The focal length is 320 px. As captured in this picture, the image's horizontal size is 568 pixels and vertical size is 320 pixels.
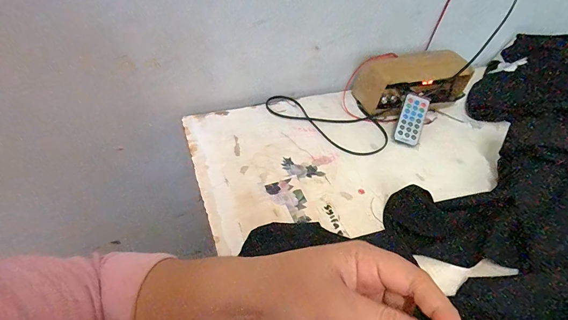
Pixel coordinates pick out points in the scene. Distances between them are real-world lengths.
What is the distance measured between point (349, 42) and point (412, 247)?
0.331 meters

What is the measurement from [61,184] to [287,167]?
1.238ft

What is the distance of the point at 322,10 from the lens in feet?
1.509

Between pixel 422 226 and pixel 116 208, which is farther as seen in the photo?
pixel 116 208

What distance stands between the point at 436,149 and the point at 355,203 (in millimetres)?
177

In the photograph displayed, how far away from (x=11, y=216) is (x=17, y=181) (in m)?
0.078

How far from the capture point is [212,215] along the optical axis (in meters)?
0.394

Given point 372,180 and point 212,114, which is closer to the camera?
point 372,180

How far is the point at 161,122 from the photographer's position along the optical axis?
20.08 inches

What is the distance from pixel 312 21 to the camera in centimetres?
46.8

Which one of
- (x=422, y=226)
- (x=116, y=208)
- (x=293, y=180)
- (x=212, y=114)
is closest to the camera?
(x=422, y=226)

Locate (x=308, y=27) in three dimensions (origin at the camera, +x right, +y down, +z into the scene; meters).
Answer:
(0.037, -0.198, 0.473)

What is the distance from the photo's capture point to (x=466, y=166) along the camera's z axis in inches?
19.08

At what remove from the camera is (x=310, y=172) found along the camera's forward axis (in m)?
0.453

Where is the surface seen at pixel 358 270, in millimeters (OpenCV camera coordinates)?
(46, 68, 195)

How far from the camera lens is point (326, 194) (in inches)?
16.88

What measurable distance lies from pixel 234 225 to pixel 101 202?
329mm

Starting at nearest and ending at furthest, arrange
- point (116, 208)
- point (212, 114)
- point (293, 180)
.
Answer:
point (293, 180)
point (212, 114)
point (116, 208)

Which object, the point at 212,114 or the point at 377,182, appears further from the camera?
the point at 212,114

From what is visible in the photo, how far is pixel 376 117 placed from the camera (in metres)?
0.540

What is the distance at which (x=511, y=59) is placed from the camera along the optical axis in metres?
0.654

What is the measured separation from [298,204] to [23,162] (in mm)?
404

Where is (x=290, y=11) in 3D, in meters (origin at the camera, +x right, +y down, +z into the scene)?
(0.008, -0.205, 0.436)
